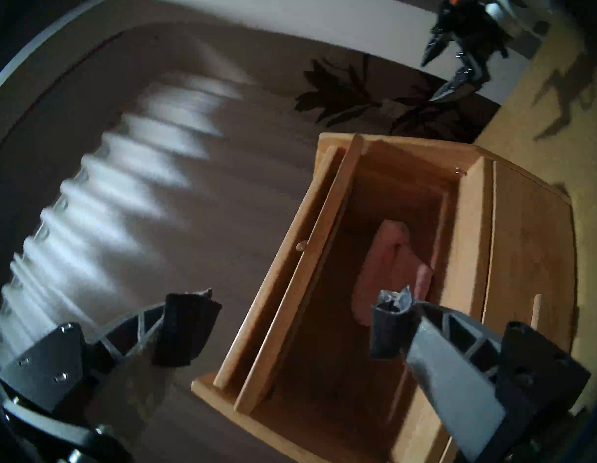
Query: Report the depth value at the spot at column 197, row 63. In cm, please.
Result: Looks like 189.1 centimeters.
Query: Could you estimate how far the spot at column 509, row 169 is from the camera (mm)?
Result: It's about 273 millimeters away.
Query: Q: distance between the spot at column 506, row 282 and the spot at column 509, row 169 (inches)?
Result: Roughly 6.4 inches in a straight line.
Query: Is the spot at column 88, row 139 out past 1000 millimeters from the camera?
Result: Yes
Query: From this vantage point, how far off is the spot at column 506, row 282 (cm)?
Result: About 21.5 centimeters from the camera.
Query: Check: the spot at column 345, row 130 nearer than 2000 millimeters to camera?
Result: Yes
